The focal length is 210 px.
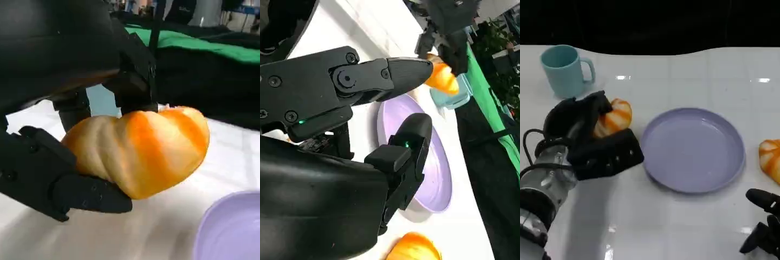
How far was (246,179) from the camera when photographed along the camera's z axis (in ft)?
0.83

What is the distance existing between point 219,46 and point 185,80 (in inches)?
5.39

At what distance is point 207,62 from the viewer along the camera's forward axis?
58.3 cm

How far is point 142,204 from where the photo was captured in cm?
19.6

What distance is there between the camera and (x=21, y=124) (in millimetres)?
293

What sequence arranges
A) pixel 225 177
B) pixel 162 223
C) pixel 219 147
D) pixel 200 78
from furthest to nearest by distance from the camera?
pixel 200 78 > pixel 219 147 > pixel 225 177 > pixel 162 223

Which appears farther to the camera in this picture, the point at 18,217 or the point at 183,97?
the point at 183,97

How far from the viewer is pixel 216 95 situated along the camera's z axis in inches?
23.68

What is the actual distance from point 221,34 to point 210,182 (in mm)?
683

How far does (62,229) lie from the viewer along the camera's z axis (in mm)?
162

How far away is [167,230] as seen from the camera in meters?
0.17

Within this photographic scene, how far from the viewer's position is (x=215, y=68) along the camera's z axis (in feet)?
1.90

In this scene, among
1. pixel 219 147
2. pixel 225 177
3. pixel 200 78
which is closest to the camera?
pixel 225 177

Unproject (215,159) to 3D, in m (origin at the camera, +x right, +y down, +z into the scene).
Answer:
(0.112, 0.039, 0.282)

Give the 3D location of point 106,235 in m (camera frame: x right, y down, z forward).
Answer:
(-0.019, 0.082, 0.163)

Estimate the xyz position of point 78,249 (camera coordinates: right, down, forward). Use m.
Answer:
(-0.037, 0.086, 0.150)

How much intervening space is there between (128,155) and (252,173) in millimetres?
225

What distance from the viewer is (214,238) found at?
0.15 meters

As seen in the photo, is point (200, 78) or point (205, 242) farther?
point (200, 78)

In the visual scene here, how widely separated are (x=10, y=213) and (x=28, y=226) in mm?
21

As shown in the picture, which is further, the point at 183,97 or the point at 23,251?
the point at 183,97

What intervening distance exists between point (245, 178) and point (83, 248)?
201 millimetres
